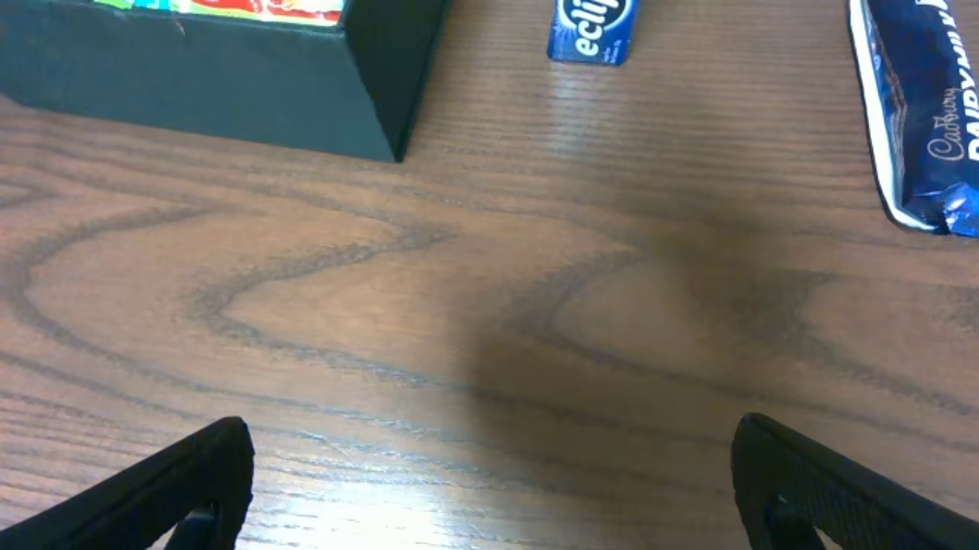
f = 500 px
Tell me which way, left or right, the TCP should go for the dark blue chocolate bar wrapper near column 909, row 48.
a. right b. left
a
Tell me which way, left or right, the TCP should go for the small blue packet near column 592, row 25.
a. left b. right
b
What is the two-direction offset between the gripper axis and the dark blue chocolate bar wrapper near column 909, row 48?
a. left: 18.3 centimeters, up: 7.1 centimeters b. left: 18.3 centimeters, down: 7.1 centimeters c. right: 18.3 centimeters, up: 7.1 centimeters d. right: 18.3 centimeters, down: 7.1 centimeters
c
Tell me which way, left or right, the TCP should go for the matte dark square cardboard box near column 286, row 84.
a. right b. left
b
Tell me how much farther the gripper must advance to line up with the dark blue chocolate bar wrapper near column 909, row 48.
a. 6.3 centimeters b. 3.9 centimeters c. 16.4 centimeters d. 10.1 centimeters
c
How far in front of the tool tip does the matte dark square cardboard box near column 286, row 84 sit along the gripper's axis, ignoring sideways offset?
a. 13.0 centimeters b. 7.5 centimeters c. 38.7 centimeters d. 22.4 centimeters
a
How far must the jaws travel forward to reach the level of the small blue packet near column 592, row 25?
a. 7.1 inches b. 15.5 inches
a
